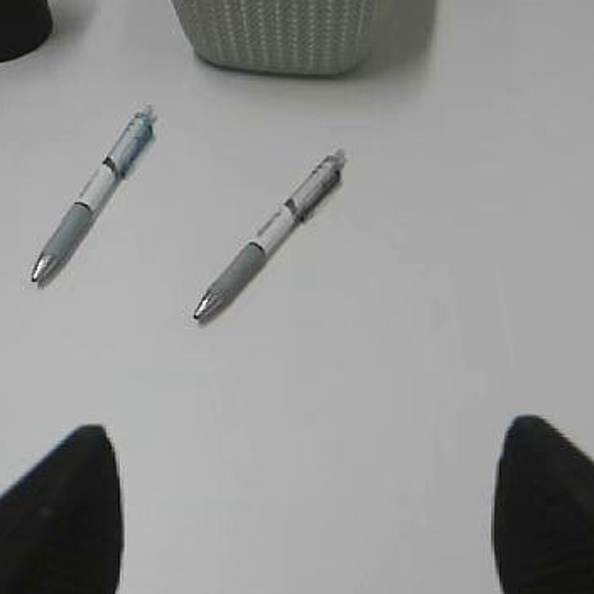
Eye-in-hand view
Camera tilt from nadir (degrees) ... 39 degrees
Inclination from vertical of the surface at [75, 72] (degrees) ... 90 degrees
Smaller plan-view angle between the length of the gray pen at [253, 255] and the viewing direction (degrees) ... 34 degrees
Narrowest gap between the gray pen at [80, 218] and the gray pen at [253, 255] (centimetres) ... 7.9 cm
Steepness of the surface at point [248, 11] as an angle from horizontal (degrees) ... 84 degrees
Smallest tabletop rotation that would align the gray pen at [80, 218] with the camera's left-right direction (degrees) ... 71 degrees
